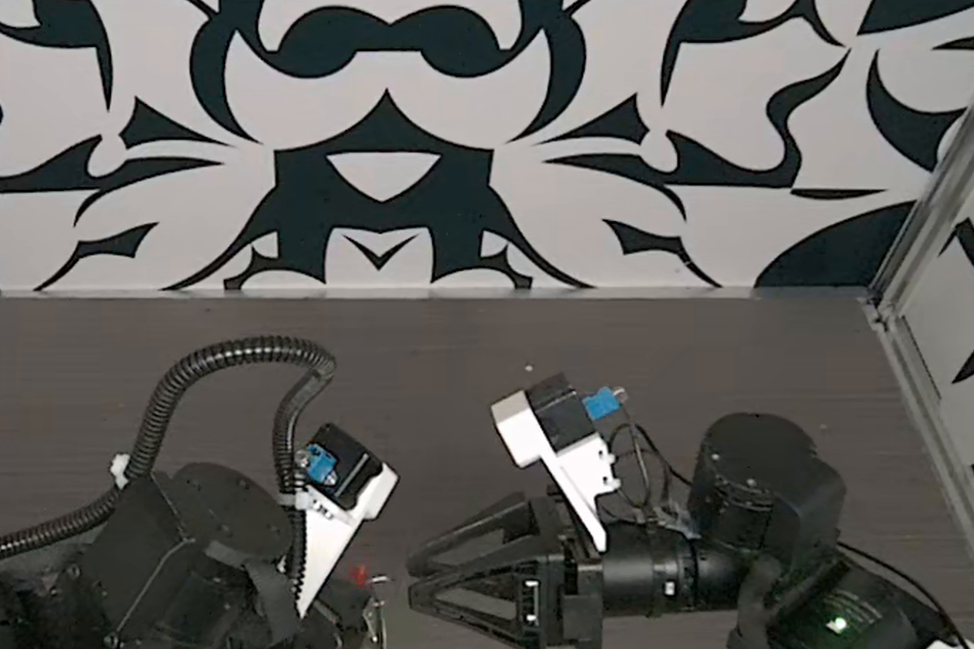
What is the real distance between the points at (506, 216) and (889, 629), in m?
0.74
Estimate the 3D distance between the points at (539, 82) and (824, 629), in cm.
68.5
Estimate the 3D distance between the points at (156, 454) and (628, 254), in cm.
92.6
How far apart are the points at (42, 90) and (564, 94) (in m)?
0.52
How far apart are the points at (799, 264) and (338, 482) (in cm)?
92.0
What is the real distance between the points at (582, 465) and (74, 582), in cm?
28.3
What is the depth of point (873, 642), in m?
0.54
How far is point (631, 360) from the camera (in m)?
1.19
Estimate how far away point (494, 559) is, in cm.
58.3
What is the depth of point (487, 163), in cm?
114.9
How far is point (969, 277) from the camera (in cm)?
113.2
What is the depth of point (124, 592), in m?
0.42
